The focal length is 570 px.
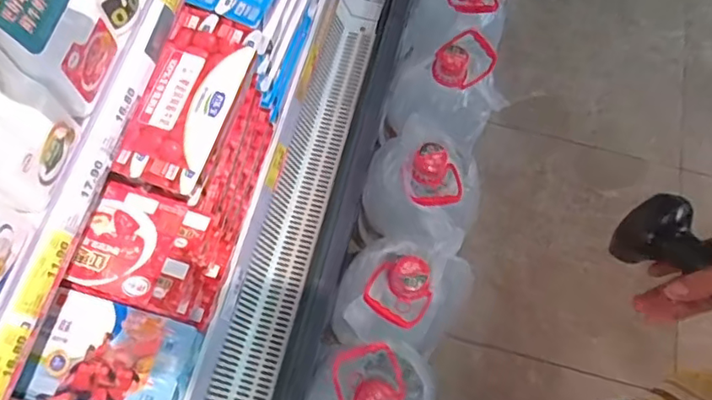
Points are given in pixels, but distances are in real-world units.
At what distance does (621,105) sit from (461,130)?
2.154 feet

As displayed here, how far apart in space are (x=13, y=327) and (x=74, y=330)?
136 mm

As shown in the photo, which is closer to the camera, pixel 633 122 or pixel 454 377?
pixel 454 377

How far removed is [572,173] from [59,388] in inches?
50.47

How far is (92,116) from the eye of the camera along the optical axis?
633 mm

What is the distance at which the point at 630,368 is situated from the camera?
131.4 cm

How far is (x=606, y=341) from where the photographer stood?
133.1 centimetres

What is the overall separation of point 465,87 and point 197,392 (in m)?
0.812

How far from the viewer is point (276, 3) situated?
81.9 cm

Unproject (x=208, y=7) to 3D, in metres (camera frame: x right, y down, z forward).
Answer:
(-0.197, -0.258, 0.747)

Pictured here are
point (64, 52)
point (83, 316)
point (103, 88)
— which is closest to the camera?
point (64, 52)

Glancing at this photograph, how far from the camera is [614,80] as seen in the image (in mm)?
1616

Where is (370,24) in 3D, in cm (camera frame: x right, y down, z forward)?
(3.4, -40.2, 128.1)

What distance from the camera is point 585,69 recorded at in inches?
64.43

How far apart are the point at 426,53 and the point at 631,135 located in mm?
655

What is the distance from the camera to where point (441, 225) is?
1.123 m

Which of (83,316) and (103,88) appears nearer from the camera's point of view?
(103,88)

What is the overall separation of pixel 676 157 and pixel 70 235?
1.474 m

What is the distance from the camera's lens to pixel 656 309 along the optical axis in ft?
1.630

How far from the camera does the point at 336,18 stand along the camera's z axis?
1.245 meters

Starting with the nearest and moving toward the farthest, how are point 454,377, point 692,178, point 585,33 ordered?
point 454,377
point 692,178
point 585,33

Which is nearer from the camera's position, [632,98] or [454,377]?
[454,377]

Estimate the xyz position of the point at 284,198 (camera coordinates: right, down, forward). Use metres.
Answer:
(-0.141, -0.003, 1.127)
